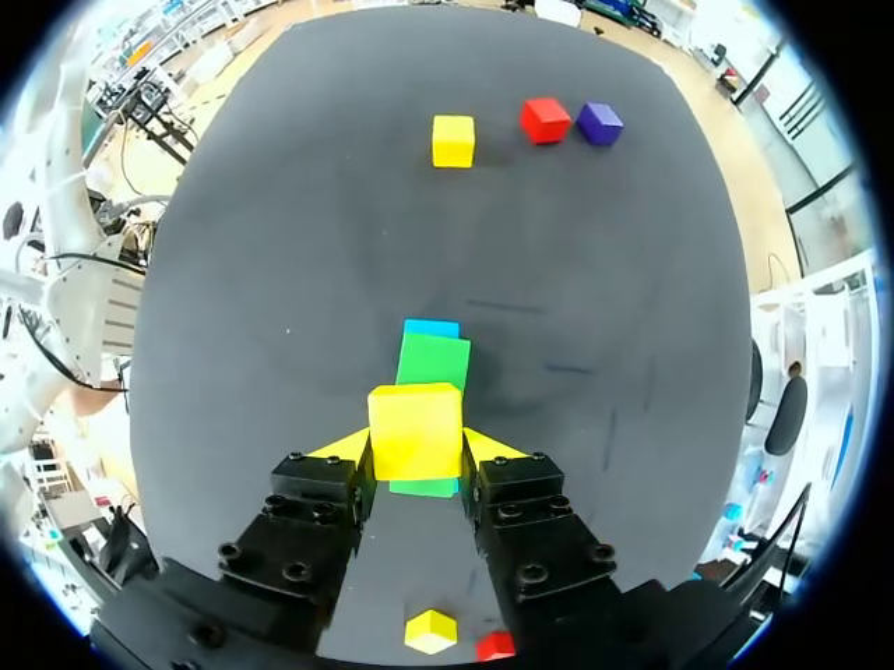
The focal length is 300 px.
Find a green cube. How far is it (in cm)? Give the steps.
Position in the image: (433, 359)
Endpoints: (400, 357), (467, 366)
Size in pixels = sqrt((467 - 400)^2 + (366 - 357)^2) = 68 px
Actual size: about 2.9 cm
Depth = focal length * actual size / size in pixels = 300 * 2.9 / 68 = 12.8 cm
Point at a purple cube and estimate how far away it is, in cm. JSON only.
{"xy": [601, 124], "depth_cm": 17.8}
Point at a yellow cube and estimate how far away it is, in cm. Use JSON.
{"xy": [451, 131], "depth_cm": 17.8}
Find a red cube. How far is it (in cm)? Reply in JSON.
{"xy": [545, 117], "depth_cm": 17.8}
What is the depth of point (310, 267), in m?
0.20
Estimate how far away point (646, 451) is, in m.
0.17
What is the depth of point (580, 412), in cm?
17.7
